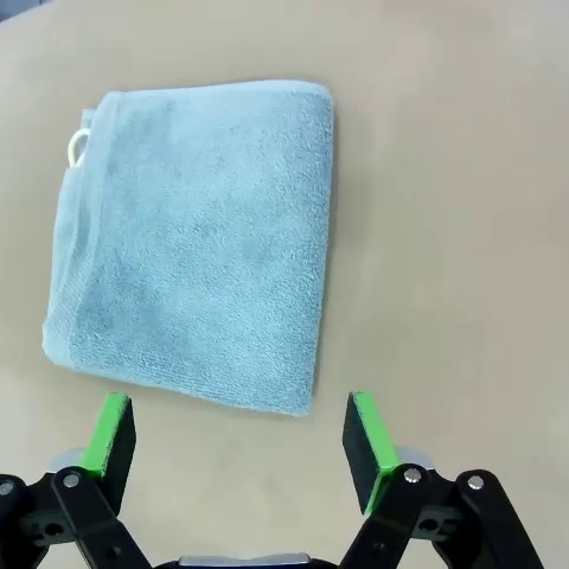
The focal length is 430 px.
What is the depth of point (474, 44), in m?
0.199
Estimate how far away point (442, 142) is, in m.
0.217
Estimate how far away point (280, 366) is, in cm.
26.3
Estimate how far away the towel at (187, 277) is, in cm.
28.4
